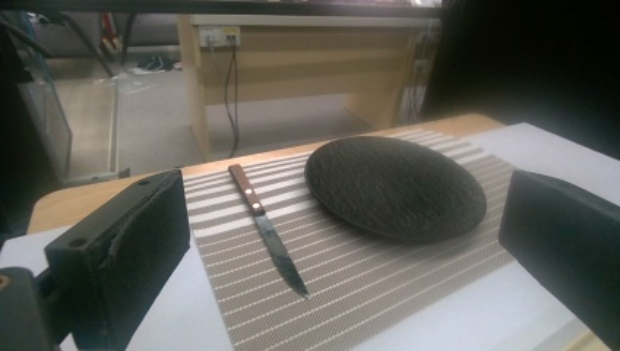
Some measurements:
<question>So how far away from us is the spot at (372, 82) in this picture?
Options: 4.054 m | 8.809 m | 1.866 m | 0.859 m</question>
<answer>1.866 m</answer>
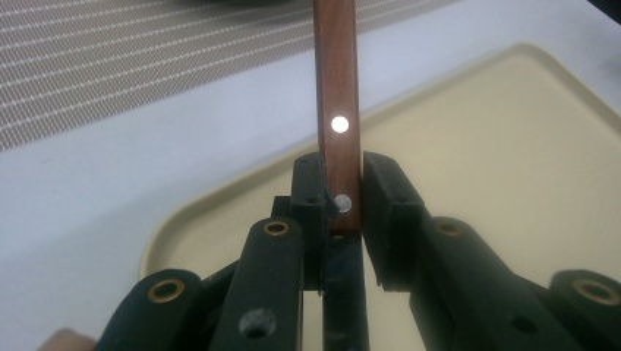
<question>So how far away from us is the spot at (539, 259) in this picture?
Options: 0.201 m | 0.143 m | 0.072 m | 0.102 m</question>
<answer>0.201 m</answer>
